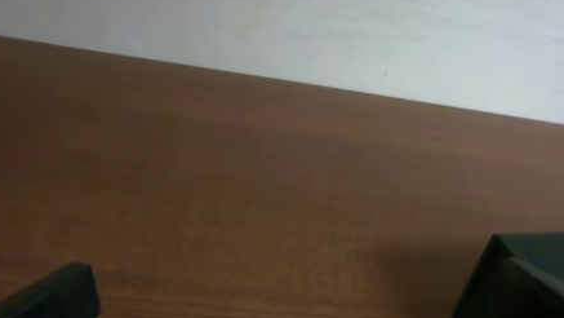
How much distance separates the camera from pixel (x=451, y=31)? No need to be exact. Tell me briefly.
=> 57 centimeters from the camera.
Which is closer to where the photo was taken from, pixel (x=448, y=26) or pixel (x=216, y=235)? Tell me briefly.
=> Pixel (x=216, y=235) sits closer.
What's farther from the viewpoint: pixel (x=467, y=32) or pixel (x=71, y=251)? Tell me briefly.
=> That's pixel (x=467, y=32).
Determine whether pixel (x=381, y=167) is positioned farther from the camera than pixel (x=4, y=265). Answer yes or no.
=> Yes.
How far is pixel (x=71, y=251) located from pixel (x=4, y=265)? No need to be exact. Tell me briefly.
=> Estimated: 4 centimeters.
